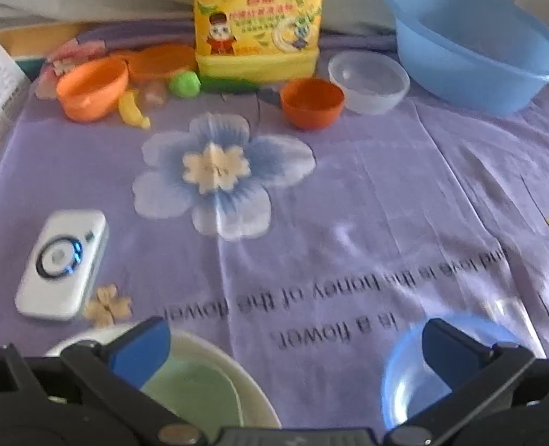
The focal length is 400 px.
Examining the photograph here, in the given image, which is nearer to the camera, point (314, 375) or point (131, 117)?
point (314, 375)

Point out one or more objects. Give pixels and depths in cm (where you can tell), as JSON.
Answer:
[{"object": "small clear blue bowl", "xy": [402, 378]}, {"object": "orange bowl", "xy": [312, 102]}, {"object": "purple flowered cloth", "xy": [370, 203], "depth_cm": 34.0}, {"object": "big blue basin", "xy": [477, 44], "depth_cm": 53.8}, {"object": "pale green plate", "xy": [195, 389], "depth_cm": 22.2}, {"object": "white bowl", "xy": [256, 394], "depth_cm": 21.3}]

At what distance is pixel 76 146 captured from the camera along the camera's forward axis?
0.387 meters

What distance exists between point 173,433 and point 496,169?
41.6 centimetres

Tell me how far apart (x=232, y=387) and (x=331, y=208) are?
0.177m

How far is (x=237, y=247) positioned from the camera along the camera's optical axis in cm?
30.8

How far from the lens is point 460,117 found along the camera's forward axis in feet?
1.401

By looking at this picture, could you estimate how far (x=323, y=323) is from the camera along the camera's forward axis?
26.6cm

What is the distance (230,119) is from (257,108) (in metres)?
0.037

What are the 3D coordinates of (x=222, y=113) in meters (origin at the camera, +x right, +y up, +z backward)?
(-0.058, 0.120, -0.423)

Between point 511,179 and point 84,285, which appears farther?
point 511,179

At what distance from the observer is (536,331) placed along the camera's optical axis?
0.254m

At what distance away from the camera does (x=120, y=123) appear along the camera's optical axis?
410mm

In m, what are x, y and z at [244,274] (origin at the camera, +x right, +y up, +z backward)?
(-0.022, -0.038, -0.292)

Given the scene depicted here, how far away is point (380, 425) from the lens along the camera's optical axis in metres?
0.218

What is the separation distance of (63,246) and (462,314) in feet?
1.033

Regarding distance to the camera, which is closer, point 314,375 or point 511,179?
point 314,375

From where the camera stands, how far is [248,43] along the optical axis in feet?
1.373
